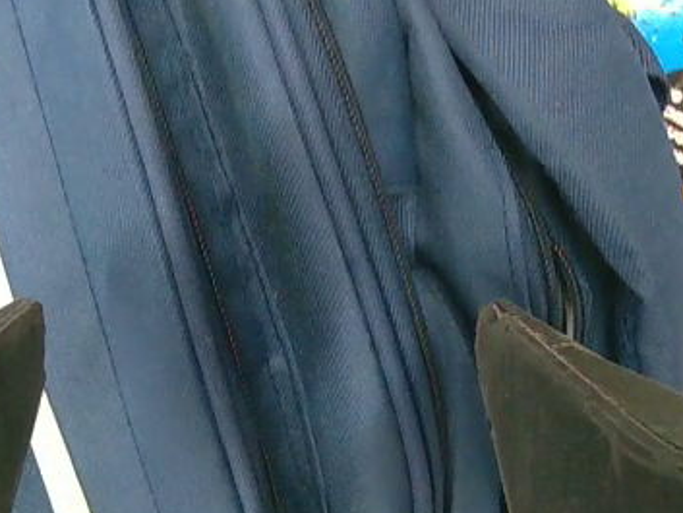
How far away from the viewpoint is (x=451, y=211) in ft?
0.559

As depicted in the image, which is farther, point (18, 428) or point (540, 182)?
point (540, 182)

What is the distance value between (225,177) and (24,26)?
52 millimetres

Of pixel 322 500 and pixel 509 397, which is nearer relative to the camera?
pixel 509 397

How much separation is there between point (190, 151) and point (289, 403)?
5.7cm

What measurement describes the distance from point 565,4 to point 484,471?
10.6 centimetres

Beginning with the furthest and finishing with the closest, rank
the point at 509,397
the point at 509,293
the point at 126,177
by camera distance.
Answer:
the point at 509,293, the point at 126,177, the point at 509,397

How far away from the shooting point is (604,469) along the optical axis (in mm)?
91

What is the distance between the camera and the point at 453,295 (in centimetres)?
17.5

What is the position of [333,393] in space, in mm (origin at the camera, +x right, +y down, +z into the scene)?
(-2, 29, 163)

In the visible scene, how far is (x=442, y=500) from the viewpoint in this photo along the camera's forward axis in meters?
0.172

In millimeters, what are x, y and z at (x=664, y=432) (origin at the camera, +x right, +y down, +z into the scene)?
(35, 19, 86)

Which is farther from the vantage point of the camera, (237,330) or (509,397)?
(237,330)

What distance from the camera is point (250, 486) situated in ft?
0.517

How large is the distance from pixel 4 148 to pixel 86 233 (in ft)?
0.088

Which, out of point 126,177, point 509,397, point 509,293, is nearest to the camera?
point 509,397

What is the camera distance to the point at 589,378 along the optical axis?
4.09 inches

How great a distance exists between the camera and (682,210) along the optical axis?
0.178m

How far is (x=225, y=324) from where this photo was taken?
6.25 inches

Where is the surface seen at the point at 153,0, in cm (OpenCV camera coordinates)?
(-3.8, -5.2, 15.1)

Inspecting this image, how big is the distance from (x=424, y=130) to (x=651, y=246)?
55mm

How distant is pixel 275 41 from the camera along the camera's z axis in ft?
0.501

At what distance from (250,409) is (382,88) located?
0.075 meters
